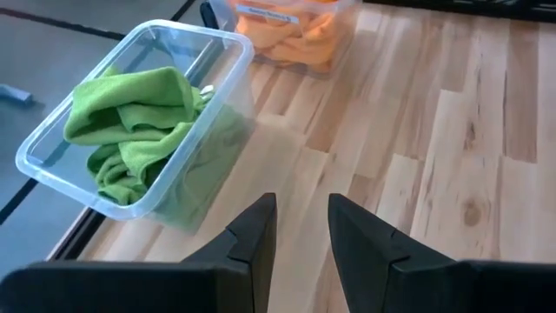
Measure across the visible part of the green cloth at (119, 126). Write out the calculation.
Physical span ~ 14.2 cm
Endpoints: (89, 170), (160, 69)
Apparent span = sqrt((160 - 89)**2 + (170 - 69)**2) = 123 px
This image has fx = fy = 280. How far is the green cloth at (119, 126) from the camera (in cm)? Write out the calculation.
Distance from the camera = focal length * physical span / apparent span = 280 * 14.2 / 123 = 32.3 cm
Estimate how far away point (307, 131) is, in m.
0.45
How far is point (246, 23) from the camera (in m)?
0.46
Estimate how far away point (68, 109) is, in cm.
33.5
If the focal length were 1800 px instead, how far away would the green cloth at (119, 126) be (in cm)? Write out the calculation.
Distance from the camera = focal length * physical span / apparent span = 1800 * 14.2 / 123 = 207.8 cm
